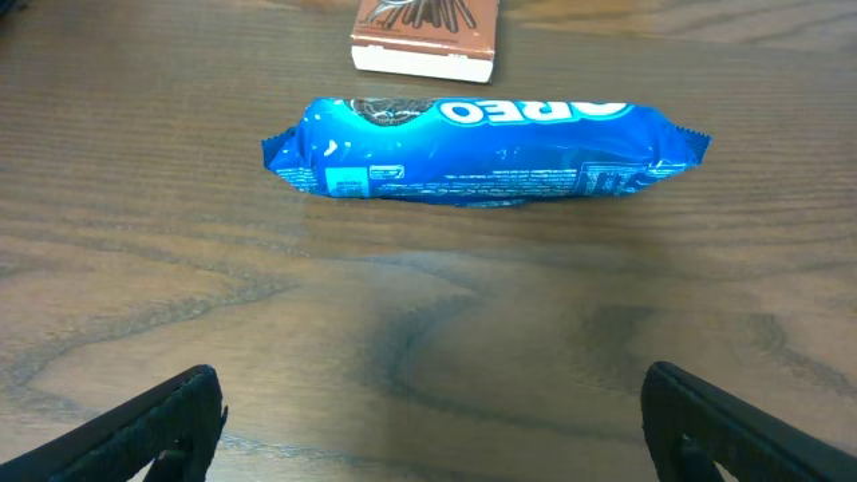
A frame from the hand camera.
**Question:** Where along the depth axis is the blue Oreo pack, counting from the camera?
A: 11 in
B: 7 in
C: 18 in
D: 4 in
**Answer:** B

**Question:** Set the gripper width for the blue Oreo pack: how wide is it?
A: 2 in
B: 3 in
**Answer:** A

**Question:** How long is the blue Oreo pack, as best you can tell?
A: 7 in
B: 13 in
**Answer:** A

